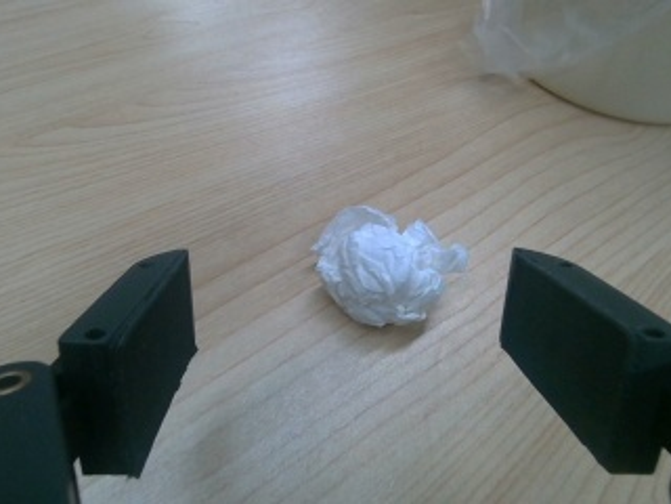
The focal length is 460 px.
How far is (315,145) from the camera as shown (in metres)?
0.198

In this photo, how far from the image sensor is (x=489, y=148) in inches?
8.21

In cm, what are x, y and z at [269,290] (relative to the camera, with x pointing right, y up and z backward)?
(-2.3, -1.3, -15.5)

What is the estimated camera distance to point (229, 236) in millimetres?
166

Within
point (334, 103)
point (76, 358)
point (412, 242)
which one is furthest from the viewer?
point (334, 103)

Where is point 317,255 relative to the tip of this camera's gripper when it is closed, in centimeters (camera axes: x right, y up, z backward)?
(-0.8, 0.6, -4.3)

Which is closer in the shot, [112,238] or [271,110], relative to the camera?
[112,238]

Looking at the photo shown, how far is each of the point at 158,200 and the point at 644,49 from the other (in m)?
0.209

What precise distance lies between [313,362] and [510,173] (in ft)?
0.397

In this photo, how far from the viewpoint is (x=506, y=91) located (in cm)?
23.5

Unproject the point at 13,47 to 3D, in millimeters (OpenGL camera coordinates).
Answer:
(-163, 104, -217)

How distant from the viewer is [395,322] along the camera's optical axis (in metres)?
0.144

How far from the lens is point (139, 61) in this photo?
0.220 metres

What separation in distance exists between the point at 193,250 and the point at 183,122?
70 millimetres

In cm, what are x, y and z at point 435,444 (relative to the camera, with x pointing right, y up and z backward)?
(2.8, -5.5, -13.3)

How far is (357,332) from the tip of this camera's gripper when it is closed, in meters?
0.041

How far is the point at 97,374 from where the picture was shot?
6.3 cm

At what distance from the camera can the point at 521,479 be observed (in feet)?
0.425

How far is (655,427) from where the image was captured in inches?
2.85

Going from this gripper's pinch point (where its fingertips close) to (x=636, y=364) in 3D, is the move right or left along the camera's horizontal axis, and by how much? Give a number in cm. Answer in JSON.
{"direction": "right", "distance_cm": 4.3}

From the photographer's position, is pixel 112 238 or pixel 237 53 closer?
pixel 112 238

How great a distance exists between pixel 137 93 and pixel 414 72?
13.8 cm

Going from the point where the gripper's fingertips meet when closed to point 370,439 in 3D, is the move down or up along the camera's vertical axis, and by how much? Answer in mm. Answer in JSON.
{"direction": "down", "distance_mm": 47}

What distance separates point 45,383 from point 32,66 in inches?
8.43

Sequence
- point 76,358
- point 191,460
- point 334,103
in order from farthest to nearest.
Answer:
point 334,103, point 191,460, point 76,358
